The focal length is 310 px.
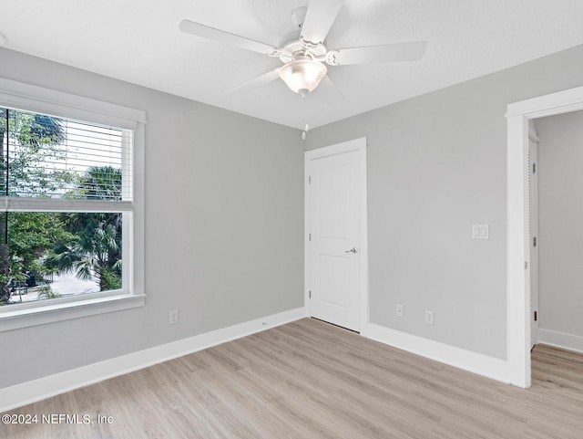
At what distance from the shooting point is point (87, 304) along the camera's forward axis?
2441mm

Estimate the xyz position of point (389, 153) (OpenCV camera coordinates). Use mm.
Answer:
(1045, -700, 3260)

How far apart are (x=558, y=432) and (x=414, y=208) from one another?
1.89 m

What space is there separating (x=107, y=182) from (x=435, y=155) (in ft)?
9.76

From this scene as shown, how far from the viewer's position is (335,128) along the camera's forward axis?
3.78 meters

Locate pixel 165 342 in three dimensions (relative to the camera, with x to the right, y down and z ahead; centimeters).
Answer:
(-119, 116, 288)

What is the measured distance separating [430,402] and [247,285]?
6.84ft

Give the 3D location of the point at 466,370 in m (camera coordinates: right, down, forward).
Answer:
(1.51, 1.30, 2.64)

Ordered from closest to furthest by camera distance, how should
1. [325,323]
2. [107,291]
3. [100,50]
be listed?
[100,50]
[107,291]
[325,323]

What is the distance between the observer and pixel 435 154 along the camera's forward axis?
2895mm

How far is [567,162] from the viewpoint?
3133mm

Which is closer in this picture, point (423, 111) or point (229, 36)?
point (229, 36)

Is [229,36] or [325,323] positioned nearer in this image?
[229,36]

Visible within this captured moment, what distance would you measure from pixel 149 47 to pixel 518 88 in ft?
9.21

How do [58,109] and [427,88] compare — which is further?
[427,88]

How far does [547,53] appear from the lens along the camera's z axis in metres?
2.24

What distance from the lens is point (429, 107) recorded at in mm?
2924

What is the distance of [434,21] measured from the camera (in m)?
1.85

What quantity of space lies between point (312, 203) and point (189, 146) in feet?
5.71

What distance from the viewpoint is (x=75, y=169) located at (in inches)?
97.0

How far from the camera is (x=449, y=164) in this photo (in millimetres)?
2805

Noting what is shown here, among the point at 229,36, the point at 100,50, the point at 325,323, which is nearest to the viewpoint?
the point at 229,36

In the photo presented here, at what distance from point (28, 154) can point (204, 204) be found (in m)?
1.42
